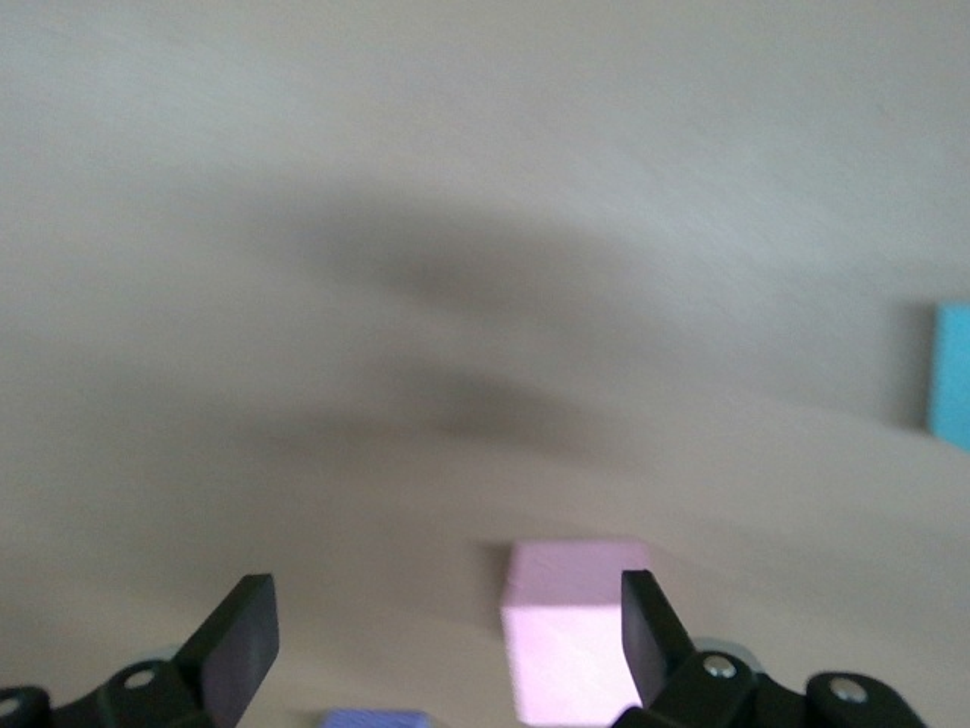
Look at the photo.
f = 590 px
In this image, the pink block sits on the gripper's right.
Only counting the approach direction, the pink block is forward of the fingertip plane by 8.0 cm.
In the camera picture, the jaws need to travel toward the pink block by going down.
